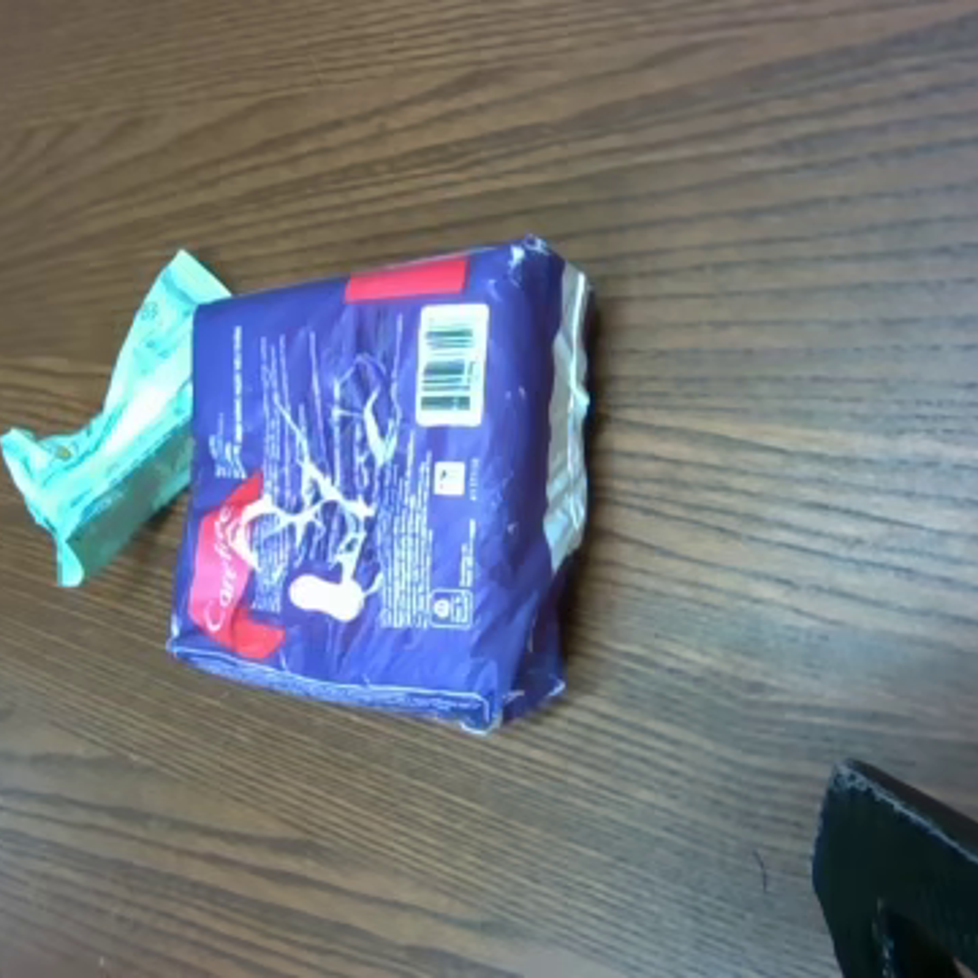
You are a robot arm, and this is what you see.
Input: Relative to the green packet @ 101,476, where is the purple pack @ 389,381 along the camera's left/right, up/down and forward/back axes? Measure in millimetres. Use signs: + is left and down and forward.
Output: (-111, -26, -94)
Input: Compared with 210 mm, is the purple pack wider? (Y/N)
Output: N
